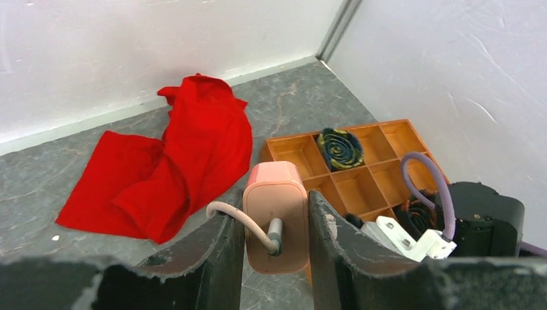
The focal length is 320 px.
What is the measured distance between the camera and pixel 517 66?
518mm

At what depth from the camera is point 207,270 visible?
7.3cm

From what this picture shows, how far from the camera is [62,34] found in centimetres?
40.3

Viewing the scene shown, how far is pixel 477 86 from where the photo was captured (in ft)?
1.885

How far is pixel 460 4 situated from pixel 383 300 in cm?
65.7

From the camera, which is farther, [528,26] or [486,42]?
[486,42]

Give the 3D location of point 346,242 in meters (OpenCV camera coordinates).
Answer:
(0.020, 0.024, 0.086)

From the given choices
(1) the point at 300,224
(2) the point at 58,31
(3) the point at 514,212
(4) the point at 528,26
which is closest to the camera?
(1) the point at 300,224

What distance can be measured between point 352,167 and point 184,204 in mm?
288

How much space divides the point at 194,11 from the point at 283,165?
42.8cm

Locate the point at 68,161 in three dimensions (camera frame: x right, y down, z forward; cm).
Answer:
(-30.2, 0.9, 47.3)

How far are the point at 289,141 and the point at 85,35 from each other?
0.334 meters

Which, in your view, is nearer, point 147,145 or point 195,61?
point 147,145

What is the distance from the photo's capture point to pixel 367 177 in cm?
56.9

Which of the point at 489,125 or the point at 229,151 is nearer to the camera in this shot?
the point at 229,151

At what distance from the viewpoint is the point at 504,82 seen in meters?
0.539

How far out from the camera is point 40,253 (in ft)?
1.317

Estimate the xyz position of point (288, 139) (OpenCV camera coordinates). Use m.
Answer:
(0.026, -0.027, 0.556)

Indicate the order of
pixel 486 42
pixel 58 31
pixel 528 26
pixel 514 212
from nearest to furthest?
pixel 514 212 → pixel 58 31 → pixel 528 26 → pixel 486 42

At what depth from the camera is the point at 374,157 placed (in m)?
0.628

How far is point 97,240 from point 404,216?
0.460 meters

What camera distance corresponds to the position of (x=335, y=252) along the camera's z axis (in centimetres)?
8.2

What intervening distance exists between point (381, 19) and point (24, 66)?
0.631 m
